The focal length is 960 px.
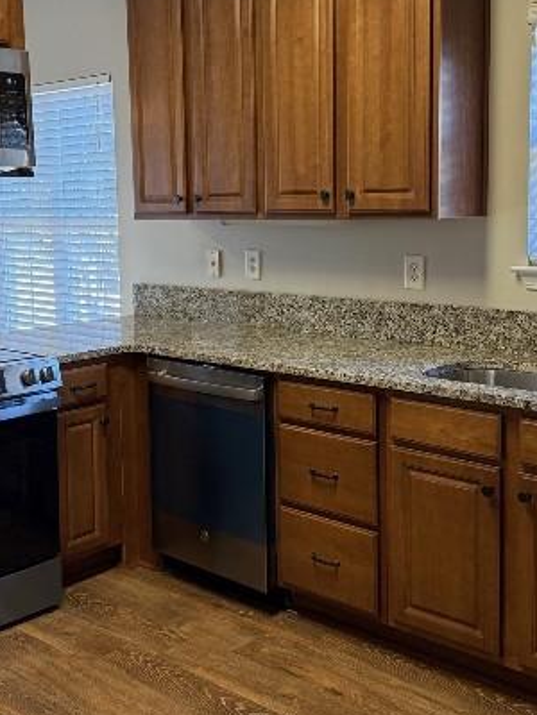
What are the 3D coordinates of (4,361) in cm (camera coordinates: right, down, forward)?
(-89, 1, 320)

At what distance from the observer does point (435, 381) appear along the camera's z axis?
2809 millimetres

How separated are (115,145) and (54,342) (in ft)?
4.23

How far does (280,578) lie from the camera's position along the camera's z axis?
3331 mm

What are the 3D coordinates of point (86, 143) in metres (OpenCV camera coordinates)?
(-0.91, -1.07, 4.69)

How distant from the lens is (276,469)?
3271 millimetres

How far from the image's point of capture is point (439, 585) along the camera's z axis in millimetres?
2890

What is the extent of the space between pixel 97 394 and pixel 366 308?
1.05 meters

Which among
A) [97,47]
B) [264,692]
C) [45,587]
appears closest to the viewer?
[264,692]

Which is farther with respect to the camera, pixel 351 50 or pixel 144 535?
pixel 144 535

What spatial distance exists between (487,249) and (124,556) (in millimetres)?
1813

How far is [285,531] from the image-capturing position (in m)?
3.29

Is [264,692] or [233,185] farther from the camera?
[233,185]

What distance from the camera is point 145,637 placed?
3.21m

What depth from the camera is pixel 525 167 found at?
3.18 metres

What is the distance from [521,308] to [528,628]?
3.45 ft

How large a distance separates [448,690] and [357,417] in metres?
0.83

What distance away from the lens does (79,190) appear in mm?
4768

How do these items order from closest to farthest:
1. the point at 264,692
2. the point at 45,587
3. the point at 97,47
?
the point at 264,692
the point at 45,587
the point at 97,47

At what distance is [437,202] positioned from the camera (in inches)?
121

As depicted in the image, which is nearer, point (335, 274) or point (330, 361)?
point (330, 361)

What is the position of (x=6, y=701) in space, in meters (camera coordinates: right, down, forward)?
(-0.76, 0.99, 2.82)

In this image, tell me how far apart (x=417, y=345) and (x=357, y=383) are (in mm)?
555
